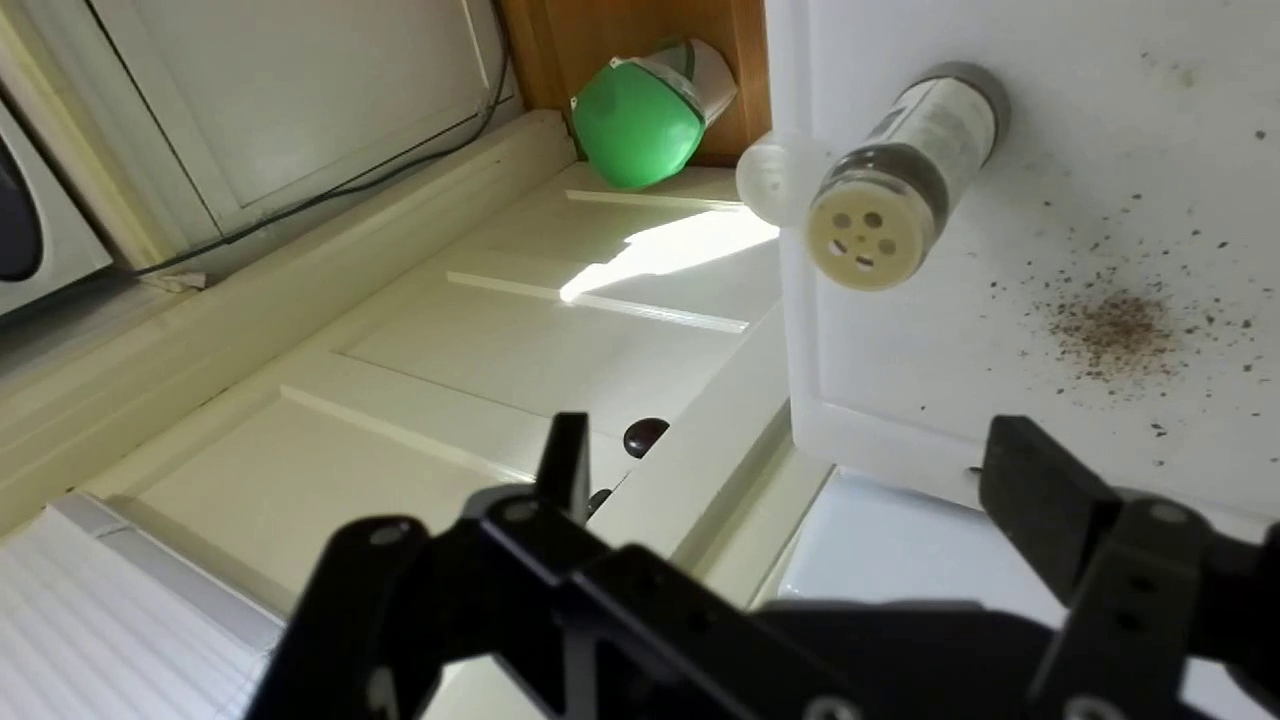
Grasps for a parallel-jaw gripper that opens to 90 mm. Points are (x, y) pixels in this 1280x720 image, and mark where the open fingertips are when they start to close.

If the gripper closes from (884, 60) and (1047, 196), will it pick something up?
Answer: No

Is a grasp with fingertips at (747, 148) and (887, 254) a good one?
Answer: No

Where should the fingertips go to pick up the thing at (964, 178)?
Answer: [[816, 138], [967, 254]]

